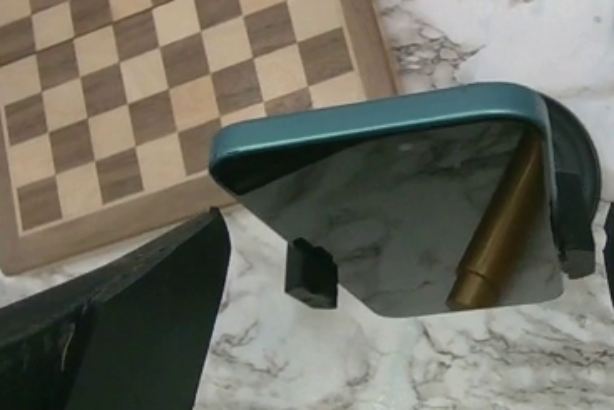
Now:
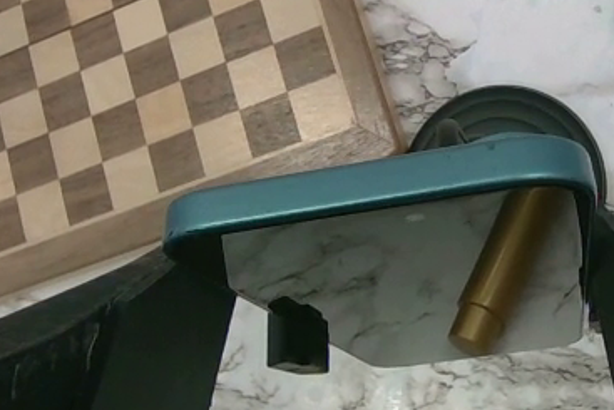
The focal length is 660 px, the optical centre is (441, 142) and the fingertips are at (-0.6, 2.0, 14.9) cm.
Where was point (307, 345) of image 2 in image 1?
[319, 278]
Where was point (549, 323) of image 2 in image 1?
[541, 293]
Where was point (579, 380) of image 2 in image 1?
[570, 364]
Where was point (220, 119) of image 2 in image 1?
[245, 110]
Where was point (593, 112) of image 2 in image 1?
[590, 114]
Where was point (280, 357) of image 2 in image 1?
[297, 282]
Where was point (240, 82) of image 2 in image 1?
[265, 77]
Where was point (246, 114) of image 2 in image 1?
[270, 106]
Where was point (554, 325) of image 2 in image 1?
[545, 294]
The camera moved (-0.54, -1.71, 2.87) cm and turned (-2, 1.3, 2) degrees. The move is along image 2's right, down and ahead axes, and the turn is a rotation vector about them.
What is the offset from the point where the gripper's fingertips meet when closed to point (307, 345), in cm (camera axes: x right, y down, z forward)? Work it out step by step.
Same point in image 1: (319, 278)
Lens distortion: small
Without the rotation = (319, 278) rotated by (2, -1.3, -2) degrees = (309, 259)
Shift in y = 259 - 345 = -86 px
Pixels from centre = 259 - 142 = 117 px
Depth = (focal length · move down - pixels from centre · move ahead) / shift = (660 · (-1.71) - 117 · 2.87) / (-86) = (-1128.6 - 335.79) / (-86) = -1464.39 / (-86) = 17.0 cm
Right of the camera = (x - centre x) · depth / focal length = (307 - 441) · 17.0 / 660 = -3.5 cm
Down from the camera = (y - centre y) · depth / focal length = (345 - 142) · 17.0 / 660 = 5.2 cm
From the fingertips = (right, down, depth) - fingertips = (-3.5, 5.2, 17.0) - (-0.6, 2.0, 14.9) = (-2.9, 3.2, 2.1) cm
Between the fingers? no
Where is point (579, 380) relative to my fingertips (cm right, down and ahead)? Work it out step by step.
Same point in image 1: (570, 364)
Lens distortion: small
Without the rotation = (570, 364) rotated by (2, -1.3, -2) degrees = (560, 333)
Shift in y = 333 - 380 = -47 px
Pixels from centre = 333 - 142 = 191 px
Depth = (focal length · move down - pixels from centre · move ahead) / shift = (660 · (-1.71) - 191 · 2.87) / (-47) = (-1128.6 - 548.17) / (-47) = -1676.77 / (-47) = 35.7 cm
Right of the camera ≈ 7.6 cm
Down from the camera ≈ 13.0 cm
From the fingertips = (right, down, depth) - fingertips = (7.6, 13.0, 35.7) - (-0.6, 2.0, 14.9) = (8.2, 11.0, 20.8) cm
Between the fingers? no
